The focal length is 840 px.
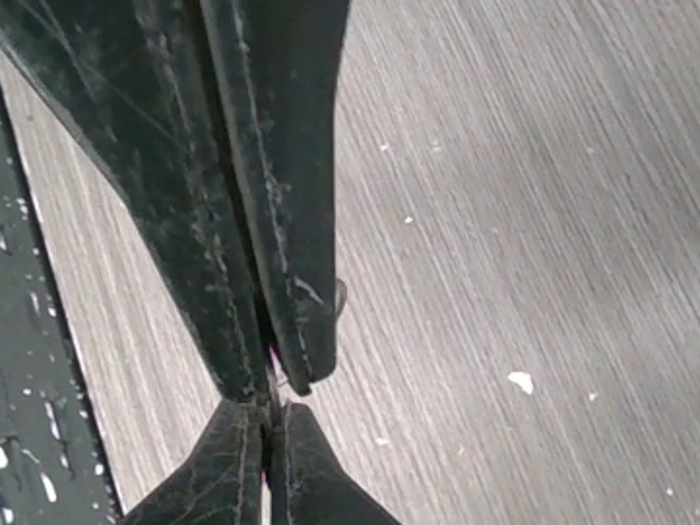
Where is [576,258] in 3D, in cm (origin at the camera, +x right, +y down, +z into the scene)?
(9.0, -0.1, 34.5)

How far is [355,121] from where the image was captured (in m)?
0.381

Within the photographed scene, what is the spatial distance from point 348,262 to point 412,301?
3.4cm

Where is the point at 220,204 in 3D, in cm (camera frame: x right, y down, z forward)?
(-1.3, -0.6, 8.2)

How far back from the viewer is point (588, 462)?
1.086 feet

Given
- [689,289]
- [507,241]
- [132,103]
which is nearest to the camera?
[132,103]

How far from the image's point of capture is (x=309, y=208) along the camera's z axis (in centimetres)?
8.6

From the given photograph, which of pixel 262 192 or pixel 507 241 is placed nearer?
pixel 262 192

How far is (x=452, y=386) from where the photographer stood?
0.350 metres

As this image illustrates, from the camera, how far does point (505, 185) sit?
358 millimetres

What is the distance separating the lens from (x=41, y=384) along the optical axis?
40.1cm

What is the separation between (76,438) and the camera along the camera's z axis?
15.45 inches

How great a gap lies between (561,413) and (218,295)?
0.273 metres

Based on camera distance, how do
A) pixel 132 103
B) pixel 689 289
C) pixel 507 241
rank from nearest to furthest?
1. pixel 132 103
2. pixel 689 289
3. pixel 507 241

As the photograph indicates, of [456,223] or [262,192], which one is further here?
[456,223]

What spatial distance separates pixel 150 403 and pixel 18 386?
0.244ft

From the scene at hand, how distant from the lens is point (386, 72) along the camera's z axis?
38.0 centimetres

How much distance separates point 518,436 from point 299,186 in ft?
0.910

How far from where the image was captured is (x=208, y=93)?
0.247 ft

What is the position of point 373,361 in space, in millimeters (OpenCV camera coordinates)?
(9, 43, 361)

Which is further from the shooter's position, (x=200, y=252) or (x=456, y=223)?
(x=456, y=223)

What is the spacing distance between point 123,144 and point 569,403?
291 mm

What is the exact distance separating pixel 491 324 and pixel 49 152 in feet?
0.783
